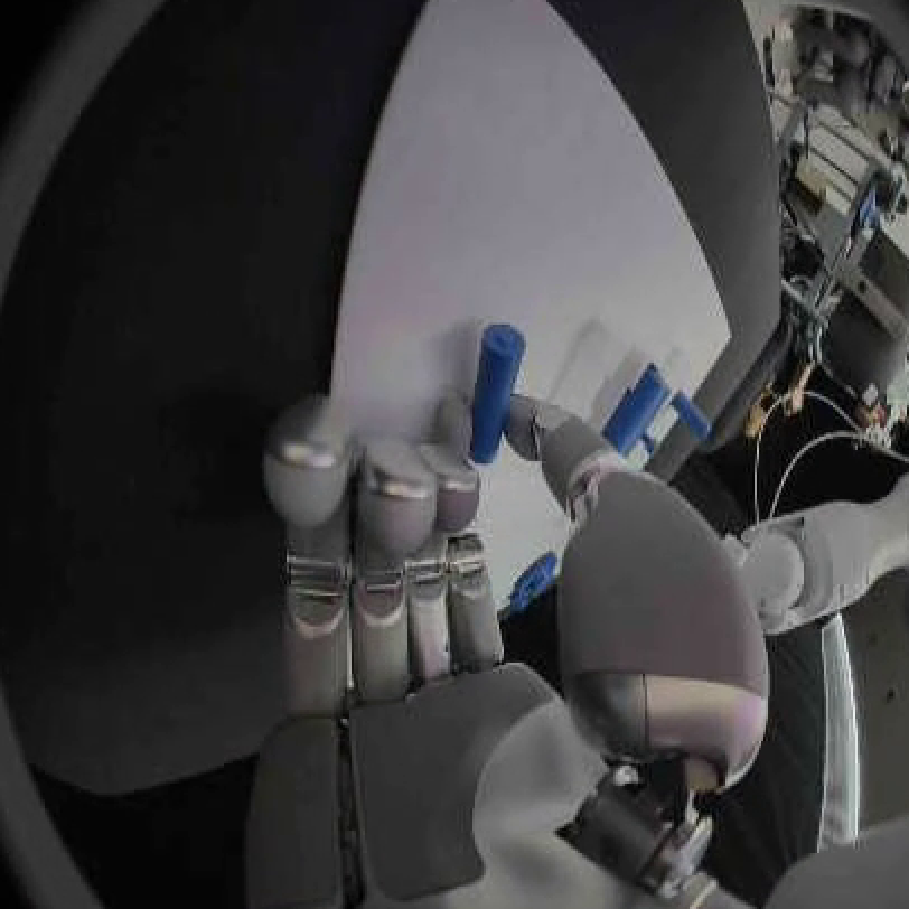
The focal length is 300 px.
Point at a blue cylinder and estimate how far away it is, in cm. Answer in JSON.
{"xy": [500, 343], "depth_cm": 10.0}
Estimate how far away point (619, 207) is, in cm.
10.1
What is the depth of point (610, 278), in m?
0.126
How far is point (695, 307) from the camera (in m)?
0.184
